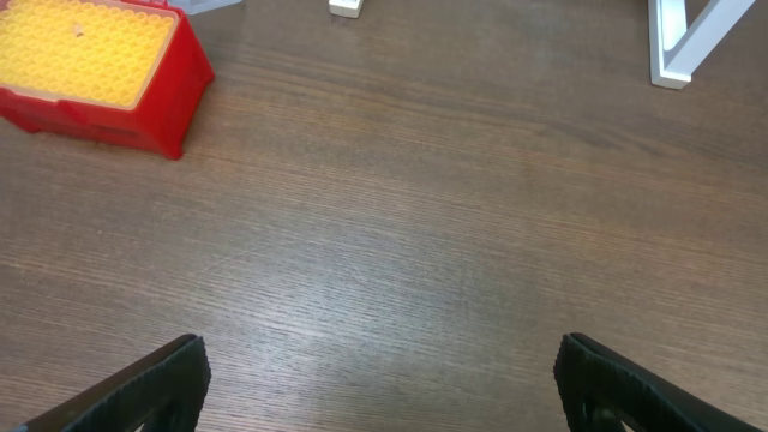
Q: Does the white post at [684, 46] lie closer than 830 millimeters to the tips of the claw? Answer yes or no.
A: Yes
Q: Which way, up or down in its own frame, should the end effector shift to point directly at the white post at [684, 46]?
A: Up
